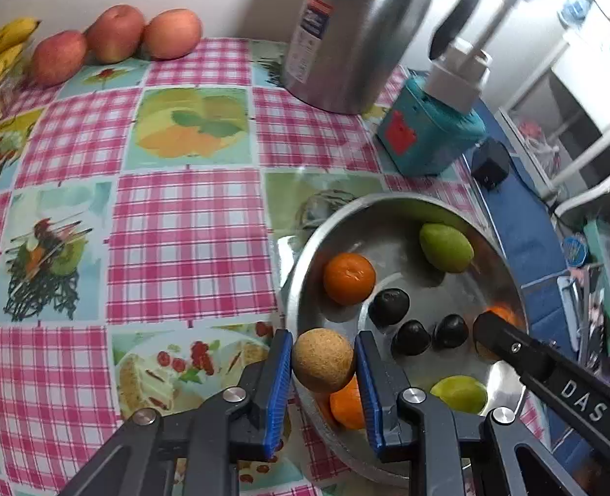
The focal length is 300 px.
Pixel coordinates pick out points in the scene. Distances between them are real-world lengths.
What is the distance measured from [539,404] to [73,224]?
487 mm

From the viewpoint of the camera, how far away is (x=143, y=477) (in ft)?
0.133

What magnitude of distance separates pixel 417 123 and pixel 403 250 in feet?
0.390

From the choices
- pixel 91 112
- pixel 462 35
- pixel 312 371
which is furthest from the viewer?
pixel 462 35

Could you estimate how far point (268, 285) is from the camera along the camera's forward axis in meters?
0.210

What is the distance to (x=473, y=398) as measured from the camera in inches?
6.92

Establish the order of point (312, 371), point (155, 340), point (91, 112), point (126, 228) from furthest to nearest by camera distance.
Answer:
point (91, 112)
point (126, 228)
point (155, 340)
point (312, 371)

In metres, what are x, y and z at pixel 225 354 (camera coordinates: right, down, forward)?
(-0.052, 0.069, 0.183)

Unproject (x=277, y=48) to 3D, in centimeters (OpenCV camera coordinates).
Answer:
(-4.2, -27.9, 35.0)

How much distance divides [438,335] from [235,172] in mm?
215

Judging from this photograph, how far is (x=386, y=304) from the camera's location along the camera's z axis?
0.685ft

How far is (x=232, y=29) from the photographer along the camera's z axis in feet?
1.082

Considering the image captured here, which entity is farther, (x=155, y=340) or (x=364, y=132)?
(x=364, y=132)

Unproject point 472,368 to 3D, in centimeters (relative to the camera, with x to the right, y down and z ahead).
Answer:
(15.0, 10.8, 22.3)

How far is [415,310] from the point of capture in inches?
9.24

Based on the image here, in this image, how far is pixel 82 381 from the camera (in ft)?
0.476

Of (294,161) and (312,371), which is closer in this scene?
(312,371)

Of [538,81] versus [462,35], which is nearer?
[462,35]

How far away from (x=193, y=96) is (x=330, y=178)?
16.9cm

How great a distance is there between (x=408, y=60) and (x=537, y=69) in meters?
0.281

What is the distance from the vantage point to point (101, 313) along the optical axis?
168mm

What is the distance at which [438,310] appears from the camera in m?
0.241
